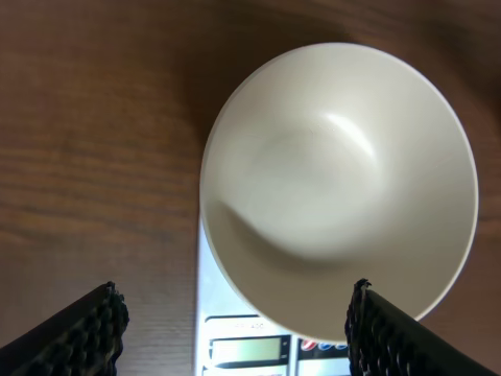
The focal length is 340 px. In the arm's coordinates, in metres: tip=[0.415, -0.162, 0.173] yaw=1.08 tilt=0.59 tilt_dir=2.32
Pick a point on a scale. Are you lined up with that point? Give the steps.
Scale: at (244, 348)
Going straight down, the gripper lands at: (190, 251)
Offset right in the image: about 0.041 m
Offset up in the image: about -0.071 m
Image right, in the arm's axes = (cos(yaw), sin(yaw)) = (cos(1.08), sin(1.08)) = (0.471, 0.882)
Image up, in the arm's axes = (-sin(yaw), cos(yaw)) = (-0.882, 0.471)
Move = offset right * image right + offset up * image up = 0.041 * (0.471, 0.882) + (-0.071) * (-0.882, 0.471) = (0.082, 0.003) m
Target = tip + move = (0.415, -0.162) + (0.082, 0.003) = (0.497, -0.159) m
Length of the move = sqrt(0.082^2 + 0.003^2) = 0.082 m
Lined up (within 0.02 m)? 0.082 >= 0.02, so no
